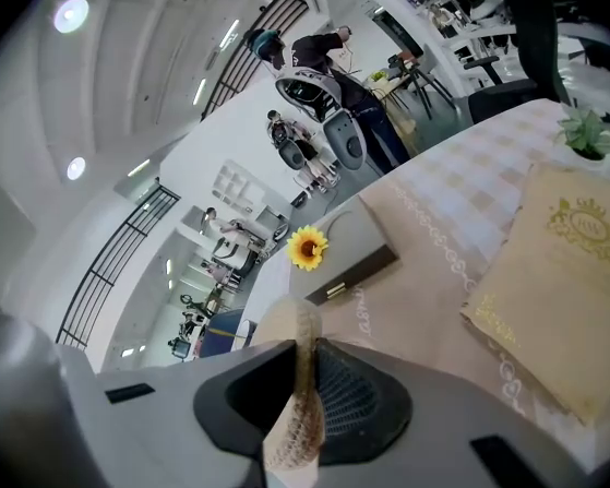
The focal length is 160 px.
depth of the surface at (274, 198)
[cm] Roughly is fine. Answer: 363 cm
Along the viewing direction, how far away is the surface at (396, 345) in cm? Roughly is fine. Answer: 18 cm
how far the surface at (396, 345) from the surface at (321, 190)
[cm] Roughly is fine. Answer: 292 cm
What's the camera's distance to the surface at (390, 335) in cm? Roughly is fine. Answer: 19 cm
Can you tell how far the surface at (165, 258) is from the camera in cm? Roughly is fine. Answer: 381 cm
